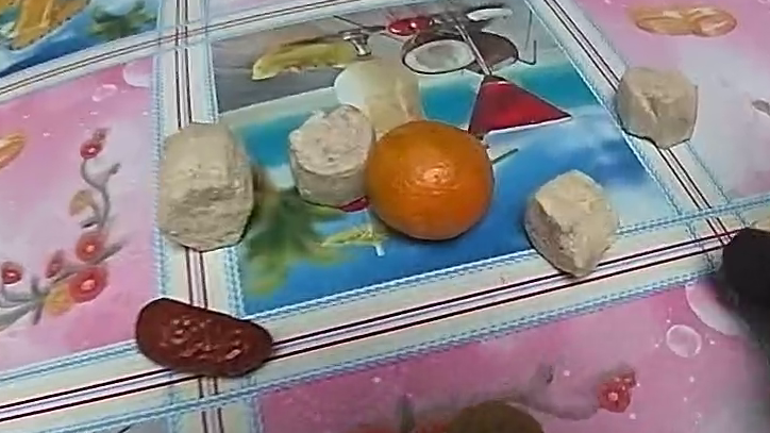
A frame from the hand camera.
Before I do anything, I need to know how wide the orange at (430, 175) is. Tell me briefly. Roughly 1.2 inches.
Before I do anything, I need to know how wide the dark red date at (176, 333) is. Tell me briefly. Roughly 0.6 inches.
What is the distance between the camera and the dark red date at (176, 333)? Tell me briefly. Close to 5.5 inches.
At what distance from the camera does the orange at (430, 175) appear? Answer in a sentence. It's 5.9 inches away.
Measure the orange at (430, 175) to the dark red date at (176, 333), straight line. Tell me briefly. Somewhere around 2.7 inches.
